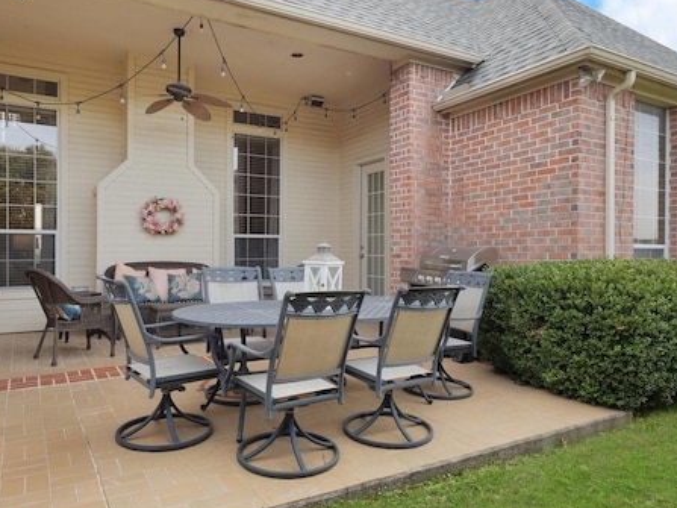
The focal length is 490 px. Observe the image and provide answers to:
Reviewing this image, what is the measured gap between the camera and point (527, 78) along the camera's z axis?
5.39m

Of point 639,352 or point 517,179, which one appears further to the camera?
point 517,179

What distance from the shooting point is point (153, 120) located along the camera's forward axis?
7.01 m

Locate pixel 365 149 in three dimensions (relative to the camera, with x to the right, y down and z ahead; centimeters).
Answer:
(47, -181, 859)

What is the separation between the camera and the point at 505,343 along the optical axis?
4495 millimetres

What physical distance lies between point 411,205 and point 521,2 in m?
3.76

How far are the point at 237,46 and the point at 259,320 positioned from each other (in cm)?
487

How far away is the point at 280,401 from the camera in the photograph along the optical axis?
8.83 feet

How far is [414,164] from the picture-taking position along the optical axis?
247 inches

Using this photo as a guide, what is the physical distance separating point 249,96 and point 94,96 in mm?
2413

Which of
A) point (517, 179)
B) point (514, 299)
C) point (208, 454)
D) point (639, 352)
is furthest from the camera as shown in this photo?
point (517, 179)

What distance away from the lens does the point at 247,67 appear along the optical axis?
742cm

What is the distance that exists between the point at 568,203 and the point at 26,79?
6.96 m

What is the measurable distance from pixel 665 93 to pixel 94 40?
693cm

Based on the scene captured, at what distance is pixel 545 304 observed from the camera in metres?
4.14

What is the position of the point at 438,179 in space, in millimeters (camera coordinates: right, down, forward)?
(1299, -967, 6486)

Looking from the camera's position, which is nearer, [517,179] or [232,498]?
[232,498]

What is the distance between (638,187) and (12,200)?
777 cm

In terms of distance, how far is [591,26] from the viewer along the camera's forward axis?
646 cm

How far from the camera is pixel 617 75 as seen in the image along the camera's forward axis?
521 cm

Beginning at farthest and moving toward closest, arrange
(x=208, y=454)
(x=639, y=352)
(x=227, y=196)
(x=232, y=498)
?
(x=227, y=196), (x=639, y=352), (x=208, y=454), (x=232, y=498)

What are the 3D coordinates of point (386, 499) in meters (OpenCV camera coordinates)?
(0.24, 1.24, 2.49)
